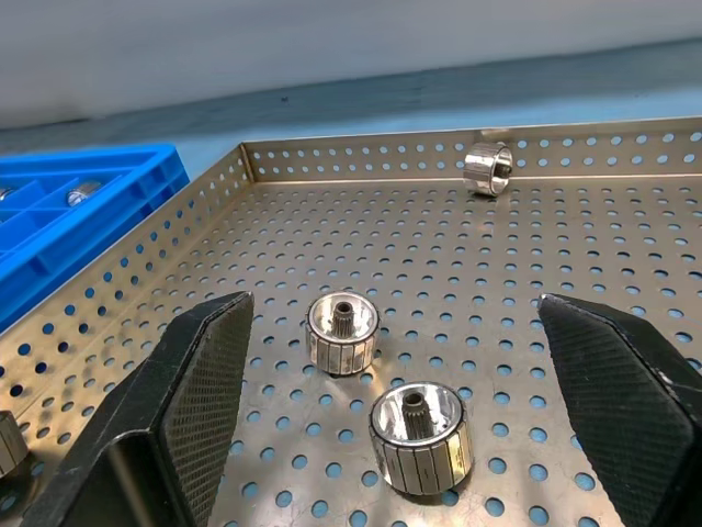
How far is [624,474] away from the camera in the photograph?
0.233 ft

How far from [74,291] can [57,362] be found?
0.039 metres

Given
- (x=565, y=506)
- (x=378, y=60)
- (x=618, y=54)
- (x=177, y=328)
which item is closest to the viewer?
(x=177, y=328)

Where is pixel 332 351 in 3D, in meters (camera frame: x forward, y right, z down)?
(0.192, -0.005, 0.039)

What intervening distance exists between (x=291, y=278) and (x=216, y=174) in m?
0.135

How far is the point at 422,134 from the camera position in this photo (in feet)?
1.064

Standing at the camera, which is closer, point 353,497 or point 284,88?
point 353,497

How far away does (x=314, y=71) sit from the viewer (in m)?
0.606

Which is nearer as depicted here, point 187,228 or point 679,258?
point 679,258

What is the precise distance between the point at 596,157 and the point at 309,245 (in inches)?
8.13

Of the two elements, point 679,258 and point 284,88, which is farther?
point 284,88

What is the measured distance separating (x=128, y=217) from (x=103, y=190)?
0.92 inches

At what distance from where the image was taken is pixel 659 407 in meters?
0.062

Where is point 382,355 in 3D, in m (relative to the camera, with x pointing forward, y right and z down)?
(0.207, 0.018, 0.044)

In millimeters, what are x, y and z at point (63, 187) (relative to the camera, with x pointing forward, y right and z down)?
(365, -240, -66)

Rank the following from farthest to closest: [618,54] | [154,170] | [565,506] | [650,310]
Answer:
[618,54] > [154,170] > [650,310] > [565,506]

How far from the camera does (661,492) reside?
0.204 feet

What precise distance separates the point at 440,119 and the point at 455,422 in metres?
0.352

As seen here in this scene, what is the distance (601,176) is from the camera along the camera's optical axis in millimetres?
298

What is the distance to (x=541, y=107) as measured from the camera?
16.06 inches

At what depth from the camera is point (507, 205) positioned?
291mm

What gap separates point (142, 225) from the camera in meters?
0.279

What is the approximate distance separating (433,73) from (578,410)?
555 millimetres
